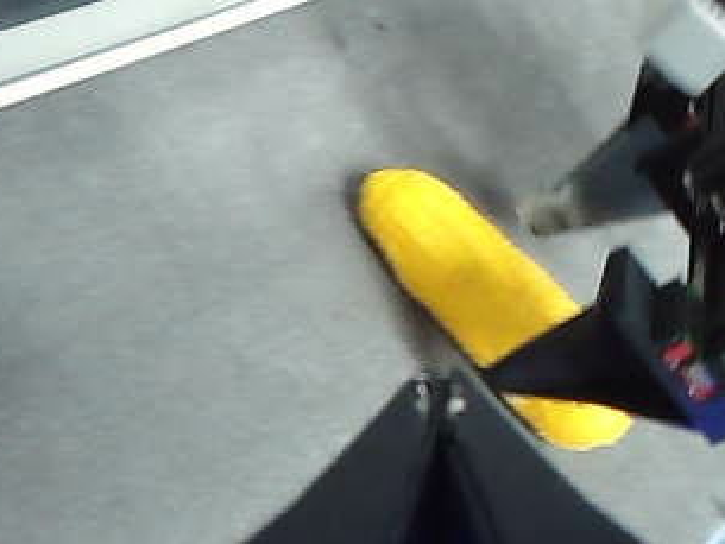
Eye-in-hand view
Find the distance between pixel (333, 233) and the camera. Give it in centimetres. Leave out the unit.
42.3
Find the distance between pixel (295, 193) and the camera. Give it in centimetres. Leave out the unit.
42.4
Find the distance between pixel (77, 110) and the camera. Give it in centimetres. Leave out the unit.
40.0
